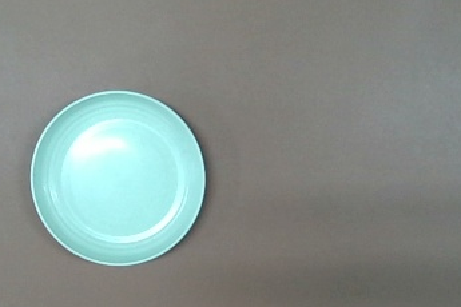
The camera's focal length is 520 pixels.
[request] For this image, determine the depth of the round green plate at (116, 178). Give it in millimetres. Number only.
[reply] 610
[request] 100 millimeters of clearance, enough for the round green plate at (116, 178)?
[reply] No.
